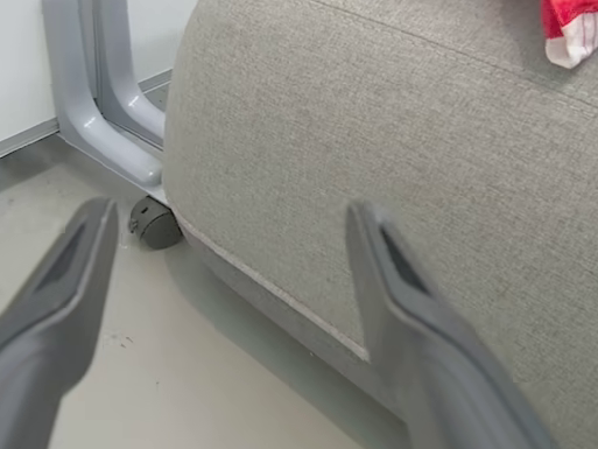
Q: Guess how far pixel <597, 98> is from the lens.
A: Around 0.293 meters.
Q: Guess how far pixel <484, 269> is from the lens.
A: Around 0.326 meters.
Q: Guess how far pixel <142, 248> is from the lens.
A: Around 0.607 meters.
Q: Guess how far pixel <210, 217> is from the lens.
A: Around 0.454 meters.
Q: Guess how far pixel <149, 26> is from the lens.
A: Around 0.689 meters.
